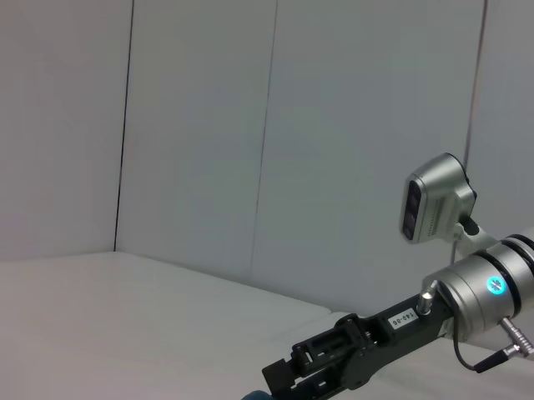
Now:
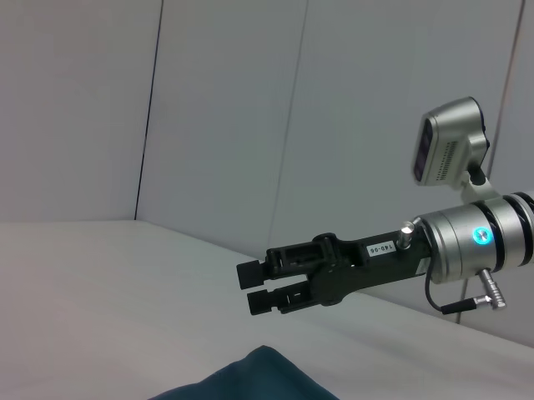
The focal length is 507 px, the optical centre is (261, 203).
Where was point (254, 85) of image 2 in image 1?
[227, 109]
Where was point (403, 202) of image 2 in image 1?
[381, 218]
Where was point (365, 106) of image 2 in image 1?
[337, 125]
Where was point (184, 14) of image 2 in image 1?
[153, 41]
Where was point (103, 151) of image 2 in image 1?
[78, 182]
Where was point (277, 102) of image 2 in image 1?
[251, 125]
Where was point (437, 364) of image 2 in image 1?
[424, 383]
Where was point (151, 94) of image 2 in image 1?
[124, 122]
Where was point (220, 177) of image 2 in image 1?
[198, 201]
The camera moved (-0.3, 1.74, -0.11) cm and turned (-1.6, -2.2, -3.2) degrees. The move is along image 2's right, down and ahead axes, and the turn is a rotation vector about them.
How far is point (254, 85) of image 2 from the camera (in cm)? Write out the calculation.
In image 1: (227, 109)
Lens distortion: small
Without the rotation = (227, 109) rotated by (1.6, 2.2, 3.2) degrees = (252, 93)
Disparity in y = 93 - 85 = 8 px, too small to triangulate
Estimated depth ~ 106.2 cm
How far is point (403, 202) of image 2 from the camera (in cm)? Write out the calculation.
In image 1: (381, 218)
Lens distortion: small
Without the rotation = (381, 218) rotated by (1.6, 2.2, 3.2) degrees = (401, 211)
Disparity in y = 211 - 202 = 9 px, too small to triangulate
Estimated depth ~ 89.0 cm
